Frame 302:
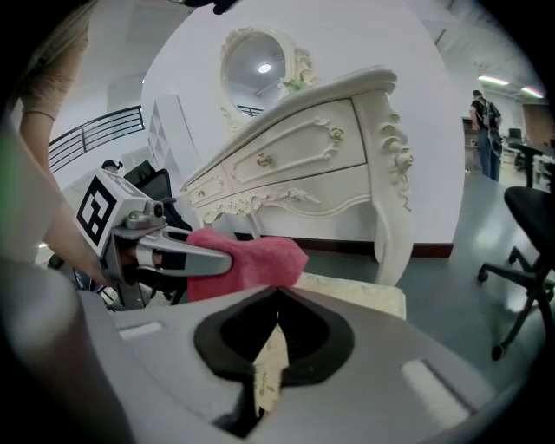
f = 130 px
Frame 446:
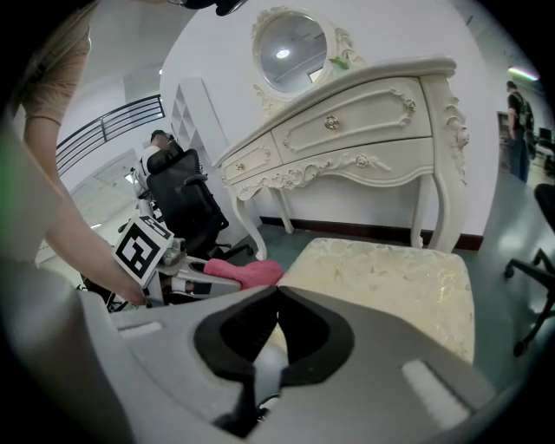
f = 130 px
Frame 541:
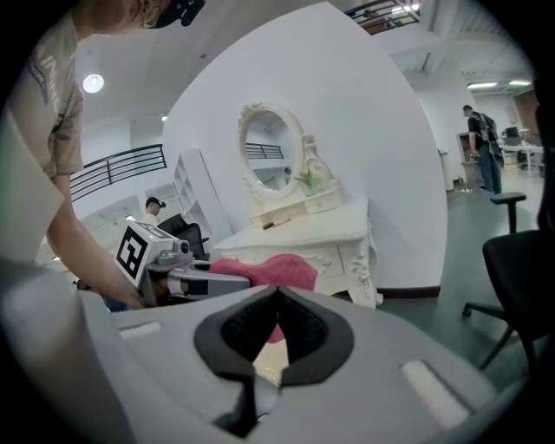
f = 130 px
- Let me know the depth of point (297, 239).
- 444 millimeters
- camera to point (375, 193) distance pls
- 613 millimeters
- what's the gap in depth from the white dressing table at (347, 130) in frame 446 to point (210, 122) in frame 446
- 872 millimeters
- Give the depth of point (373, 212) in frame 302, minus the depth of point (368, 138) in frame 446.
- 399 millimeters
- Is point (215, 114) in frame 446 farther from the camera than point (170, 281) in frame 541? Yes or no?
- yes
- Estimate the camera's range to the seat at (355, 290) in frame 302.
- 197 millimeters
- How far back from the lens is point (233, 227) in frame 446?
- 1422 millimeters
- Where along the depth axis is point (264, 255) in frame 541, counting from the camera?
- 635 millimeters
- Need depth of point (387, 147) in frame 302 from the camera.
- 170 millimeters
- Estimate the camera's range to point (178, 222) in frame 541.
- 1151 millimeters
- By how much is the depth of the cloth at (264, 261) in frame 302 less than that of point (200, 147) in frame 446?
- 1068 millimeters
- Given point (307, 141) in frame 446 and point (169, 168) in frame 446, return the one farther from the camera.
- point (169, 168) in frame 446
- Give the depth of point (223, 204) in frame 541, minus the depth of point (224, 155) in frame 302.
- 1197 millimeters
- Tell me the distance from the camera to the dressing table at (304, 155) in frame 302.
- 240 millimeters
